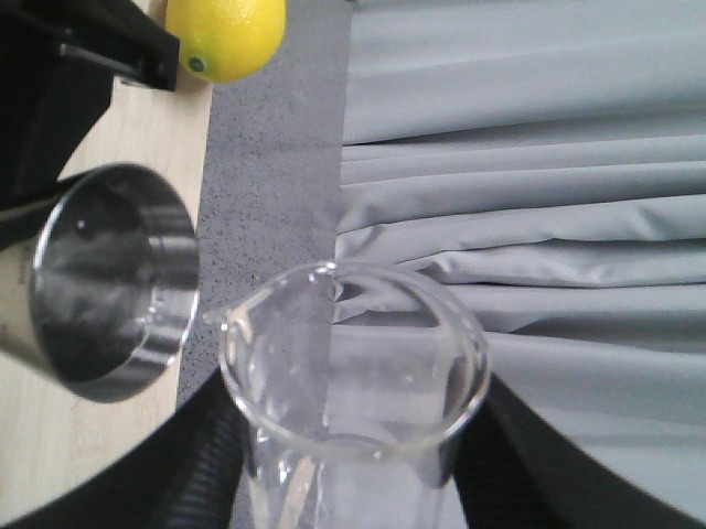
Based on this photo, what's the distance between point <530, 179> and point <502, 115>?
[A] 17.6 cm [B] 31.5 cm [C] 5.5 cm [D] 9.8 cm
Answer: D
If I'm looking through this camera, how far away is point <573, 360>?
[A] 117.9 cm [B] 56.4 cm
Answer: B
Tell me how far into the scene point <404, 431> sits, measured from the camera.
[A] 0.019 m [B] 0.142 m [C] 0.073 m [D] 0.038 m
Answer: B
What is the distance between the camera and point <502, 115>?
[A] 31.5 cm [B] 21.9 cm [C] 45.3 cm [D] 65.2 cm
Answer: D
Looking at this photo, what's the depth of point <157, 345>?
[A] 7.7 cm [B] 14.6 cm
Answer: B
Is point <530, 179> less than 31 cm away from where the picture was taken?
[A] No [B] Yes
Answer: A
